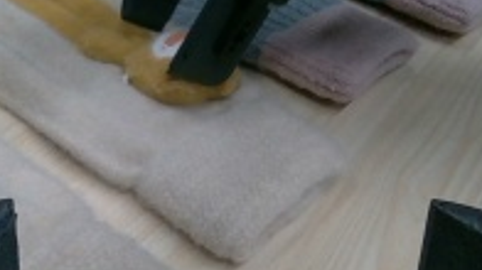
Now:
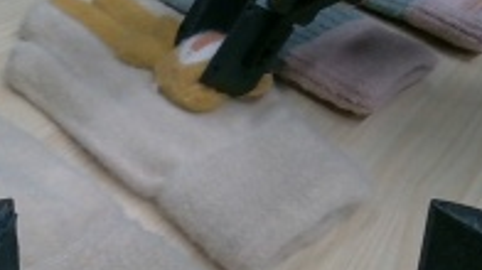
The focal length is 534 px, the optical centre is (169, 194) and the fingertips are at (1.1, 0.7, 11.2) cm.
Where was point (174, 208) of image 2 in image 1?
[155, 197]
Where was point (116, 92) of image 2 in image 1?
[84, 86]
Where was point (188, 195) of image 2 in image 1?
[167, 182]
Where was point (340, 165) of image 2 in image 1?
[317, 139]
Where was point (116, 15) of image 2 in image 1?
[73, 7]
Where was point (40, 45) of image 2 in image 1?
out of view
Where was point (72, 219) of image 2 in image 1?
[38, 224]
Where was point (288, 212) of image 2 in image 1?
[270, 190]
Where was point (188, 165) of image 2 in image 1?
[164, 152]
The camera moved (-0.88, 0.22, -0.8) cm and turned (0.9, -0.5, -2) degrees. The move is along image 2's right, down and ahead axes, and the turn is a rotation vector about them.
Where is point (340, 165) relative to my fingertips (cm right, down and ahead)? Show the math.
Same point in image 1: (317, 139)
Lens distortion: small
Corrected for the turn = (317, 139) rotated by (-0.9, 0.5, 2) degrees = (324, 153)
Parallax in x = 324 - 340 = -16 px
Pixels from centre = 324 - 169 = 155 px
Depth = (focal length * move right - pixels from centre * move ahead) / parallax = (534 * (-0.88) - 155 * (-0.8)) / (-16) = (-469.92 - (-124)) / (-16) = -345.92 / (-16) = 21.6 cm
Right of the camera = (x - centre x) * depth / focal length = (340 - 169) * 21.6 / 534 = 6.9 cm
Down from the camera = (y - centre y) * depth / focal length = (165 - 194) * 21.6 / 534 = -1.2 cm
From the fingertips = (right, down, depth) - fingertips = (6.9, -1.2, 21.6) - (1.1, 0.7, 11.2) = (5.8, -1.9, 10.4) cm
Between the fingers? no
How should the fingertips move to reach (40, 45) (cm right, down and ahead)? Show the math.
Same point in image 1: out of view, so can't triangulate
Estimated depth: about 26.3 cm
Right of the camera = (x - centre x) * depth / focal length = (40 - 169) * 26.3 / 534 = -6.4 cm
Down from the camera = (y - centre y) * depth / focal length = (45 - 194) * 26.3 / 534 = -7.3 cm
From the fingertips = (right, down, depth) - fingertips = (-6.4, -7.3, 26.3) - (1.1, 0.7, 11.2) = (-7.5, -8.0, 15.1) cm
Between the fingers? no
